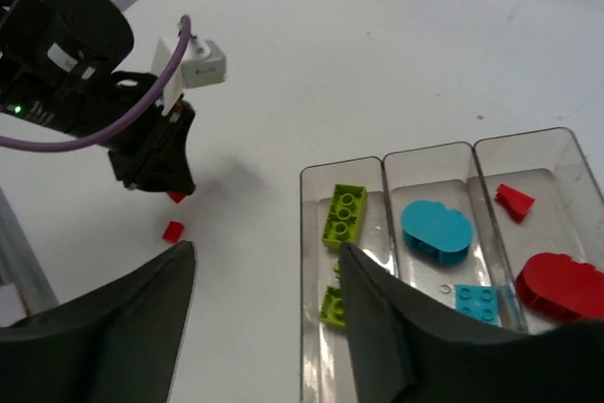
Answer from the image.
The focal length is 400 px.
If the robot finishes with the yellow-green plastic lego seen at (346, 216) and moves on to the small red lego seen at (515, 200), is its sideways motion in the image to the left or right?
Right.

Copying the photo's arrangement of the yellow-green plastic lego seen at (346, 216) and the small red lego seen at (515, 200) onto a shelf, which side would the small red lego seen at (515, 200) occupy, left or right?
Right.

